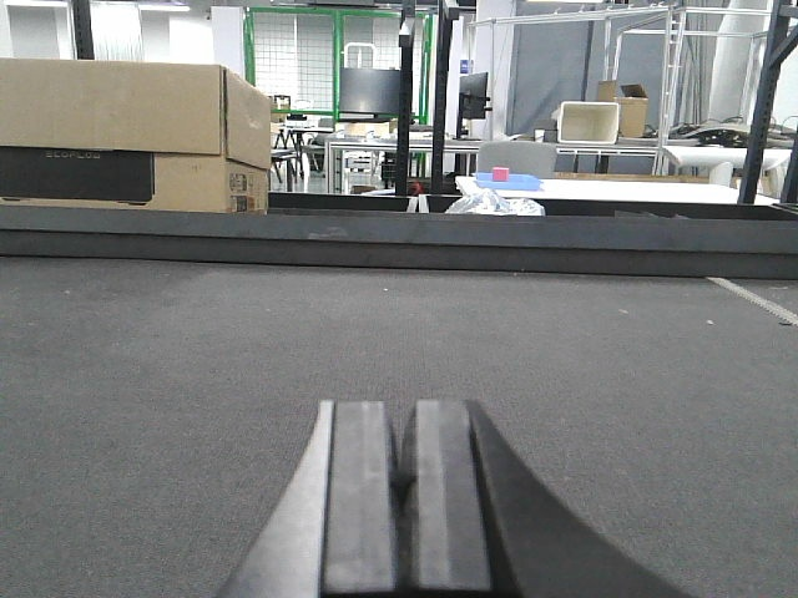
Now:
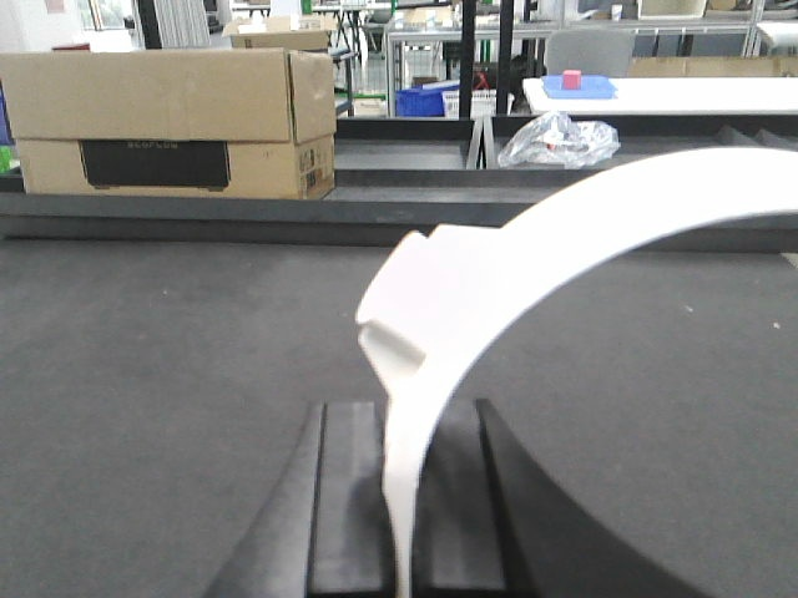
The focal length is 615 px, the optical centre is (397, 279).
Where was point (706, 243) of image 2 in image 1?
[635, 267]
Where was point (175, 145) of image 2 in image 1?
[97, 155]
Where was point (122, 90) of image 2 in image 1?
[47, 96]
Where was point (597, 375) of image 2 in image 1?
[537, 354]
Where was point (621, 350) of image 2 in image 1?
[560, 338]
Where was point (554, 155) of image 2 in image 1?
hidden
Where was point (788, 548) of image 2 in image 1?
[754, 481]
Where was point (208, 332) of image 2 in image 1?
[111, 322]
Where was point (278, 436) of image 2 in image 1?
[179, 400]
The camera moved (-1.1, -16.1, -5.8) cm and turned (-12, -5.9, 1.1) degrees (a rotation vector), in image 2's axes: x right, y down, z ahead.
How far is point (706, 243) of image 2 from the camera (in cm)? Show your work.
Match in image 1: (635, 267)
Lens distortion: small
Corrected for the turn = (635, 267) rotated by (12, 5.9, -1.1) degrees = (718, 126)
Shift in y = 126 - 243 = -117 px
Pixels from centre = 126 - 279 = -153 px
Depth = (focal length × move down - pixels from centre × move ahead) / shift = (615 × (-16.1) - (-153) × (-5.8)) / (-117) = (-9901.5 - 887.4) / (-117) = -10788.9 / (-117) = 92.2 cm
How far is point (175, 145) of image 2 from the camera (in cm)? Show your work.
Match in image 1: (97, 155)
Lens distortion: small
Corrected for the turn = (97, 155) rotated by (12, 5.9, -1.1) degrees = (152, 27)
Shift in y = 27 - 145 = -118 px
Pixels from centre = 27 - 279 = -252 px
Depth = (focal length × move down - pixels from centre × move ahead) / shift = (615 × (-16.1) - (-252) × (-5.8)) / (-118) = (-9901.5 - 1461.6) / (-118) = -11363.1 / (-118) = 96.3 cm
